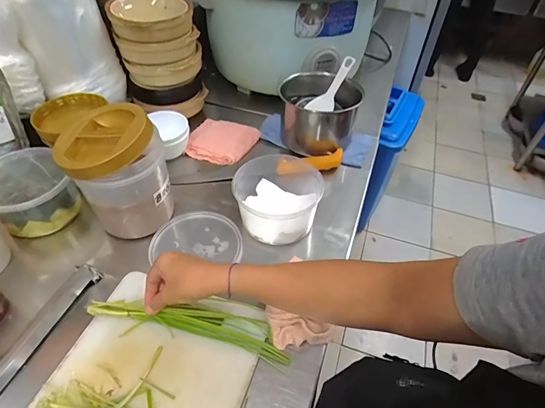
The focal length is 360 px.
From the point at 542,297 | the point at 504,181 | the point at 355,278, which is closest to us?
the point at 542,297

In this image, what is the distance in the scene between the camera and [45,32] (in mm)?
604

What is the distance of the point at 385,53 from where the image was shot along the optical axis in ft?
3.75

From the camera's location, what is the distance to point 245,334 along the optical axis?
48.2 centimetres

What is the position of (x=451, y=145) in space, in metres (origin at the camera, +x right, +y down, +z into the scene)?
(1.246, -0.406, 2.526)

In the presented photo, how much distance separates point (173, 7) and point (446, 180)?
6.430 feet

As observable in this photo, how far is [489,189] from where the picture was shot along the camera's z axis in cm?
217.1

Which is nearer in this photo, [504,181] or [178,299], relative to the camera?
[178,299]

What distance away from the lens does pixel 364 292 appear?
1.245ft

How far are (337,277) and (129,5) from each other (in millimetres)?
675

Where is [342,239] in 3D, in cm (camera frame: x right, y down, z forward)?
(12.0, 6.1, 61.8)

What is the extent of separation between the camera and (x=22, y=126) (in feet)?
2.10

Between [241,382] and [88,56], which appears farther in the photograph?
[88,56]

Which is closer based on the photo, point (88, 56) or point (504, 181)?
point (88, 56)

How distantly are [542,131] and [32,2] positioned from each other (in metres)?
2.74

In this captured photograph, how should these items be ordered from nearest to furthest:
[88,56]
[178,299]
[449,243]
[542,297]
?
[542,297], [178,299], [88,56], [449,243]

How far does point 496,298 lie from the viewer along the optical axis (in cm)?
27.3

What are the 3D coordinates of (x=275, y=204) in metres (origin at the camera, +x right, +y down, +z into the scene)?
(0.005, 0.000, 0.652)

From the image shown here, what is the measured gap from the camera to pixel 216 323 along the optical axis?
19.25 inches

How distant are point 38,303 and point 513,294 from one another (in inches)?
29.44

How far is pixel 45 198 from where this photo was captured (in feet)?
1.92

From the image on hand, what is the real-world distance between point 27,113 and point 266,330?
0.56 meters

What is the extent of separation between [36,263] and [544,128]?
276.7 cm
